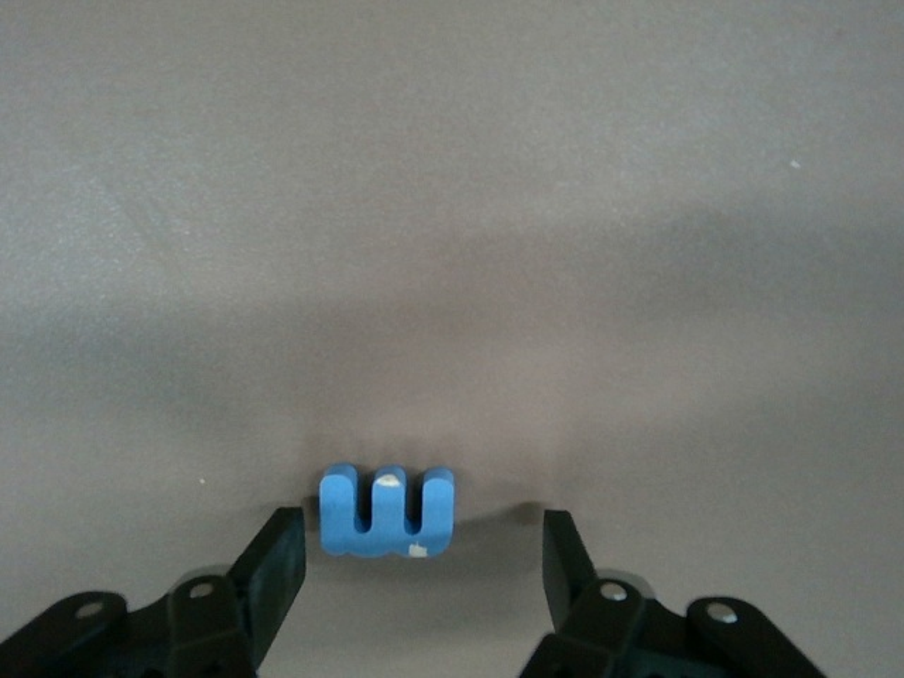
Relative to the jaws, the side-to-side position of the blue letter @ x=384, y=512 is 0.009 metres to the left.
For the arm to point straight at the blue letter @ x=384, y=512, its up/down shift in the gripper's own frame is 0.020 metres up.
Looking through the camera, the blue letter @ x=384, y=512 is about 0.145 metres away.
